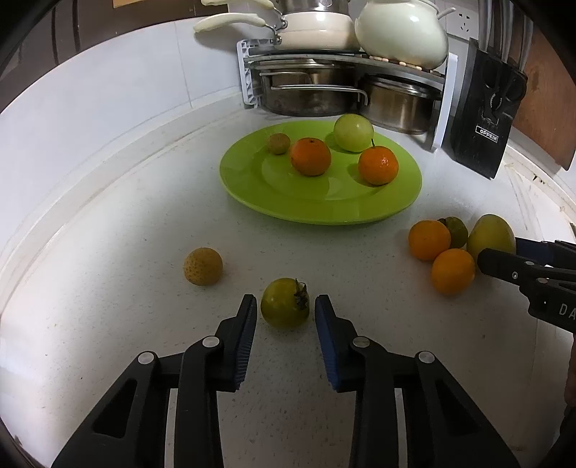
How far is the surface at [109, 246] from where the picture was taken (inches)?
Roughly 7 inches.
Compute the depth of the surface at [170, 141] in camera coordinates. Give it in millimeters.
It's about 337 millimeters away.
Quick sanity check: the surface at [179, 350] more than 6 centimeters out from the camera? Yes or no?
yes
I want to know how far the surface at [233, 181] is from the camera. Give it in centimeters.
Looks like 20 centimeters.
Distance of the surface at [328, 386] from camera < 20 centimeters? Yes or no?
yes
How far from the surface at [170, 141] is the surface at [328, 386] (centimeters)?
approx 43 centimeters
